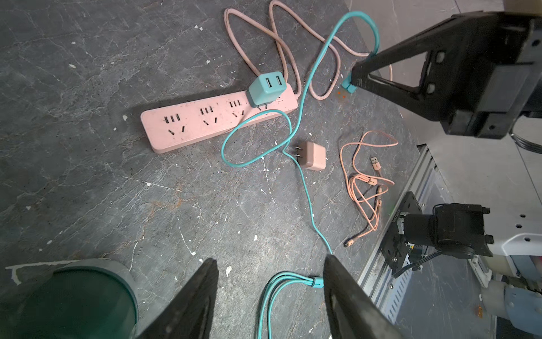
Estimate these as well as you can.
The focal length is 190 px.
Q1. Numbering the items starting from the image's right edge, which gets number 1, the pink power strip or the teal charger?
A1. the teal charger

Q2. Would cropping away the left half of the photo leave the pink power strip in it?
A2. no

